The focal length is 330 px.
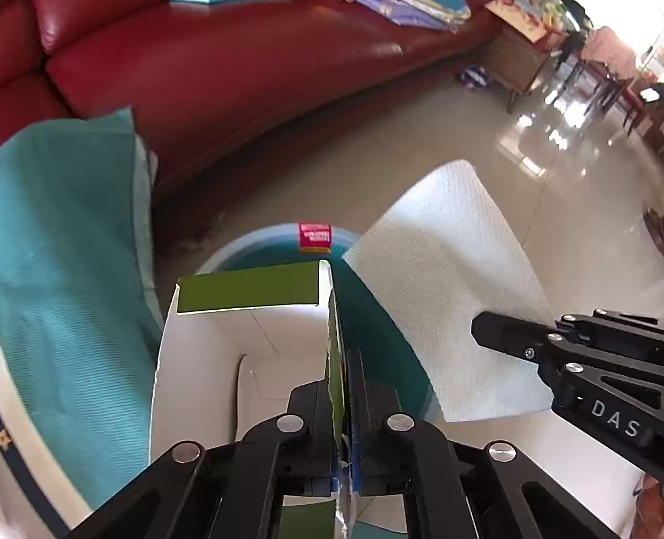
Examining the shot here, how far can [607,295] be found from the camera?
0.98m

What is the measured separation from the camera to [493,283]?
14.8cm

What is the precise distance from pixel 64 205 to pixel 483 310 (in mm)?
389

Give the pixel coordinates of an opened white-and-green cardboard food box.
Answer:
[241,336]

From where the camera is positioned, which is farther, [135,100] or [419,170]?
[419,170]

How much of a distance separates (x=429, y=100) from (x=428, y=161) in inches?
17.87

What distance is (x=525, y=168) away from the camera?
1.22 m

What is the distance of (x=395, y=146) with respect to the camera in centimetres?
103.8

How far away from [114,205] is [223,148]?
19.6cm

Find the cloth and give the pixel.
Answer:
(53, 315)

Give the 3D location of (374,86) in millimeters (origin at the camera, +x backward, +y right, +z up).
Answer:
(-705, 99, 441)

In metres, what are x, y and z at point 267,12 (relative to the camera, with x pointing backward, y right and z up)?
(-0.559, -0.146, 0.572)

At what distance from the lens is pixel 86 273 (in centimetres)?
19.8

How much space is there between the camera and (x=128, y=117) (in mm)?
339

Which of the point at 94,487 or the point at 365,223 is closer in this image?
the point at 94,487

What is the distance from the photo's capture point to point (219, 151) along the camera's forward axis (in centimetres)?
46.4

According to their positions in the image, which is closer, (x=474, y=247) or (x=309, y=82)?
(x=474, y=247)

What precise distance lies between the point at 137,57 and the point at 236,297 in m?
0.56

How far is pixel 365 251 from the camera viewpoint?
0.19 m
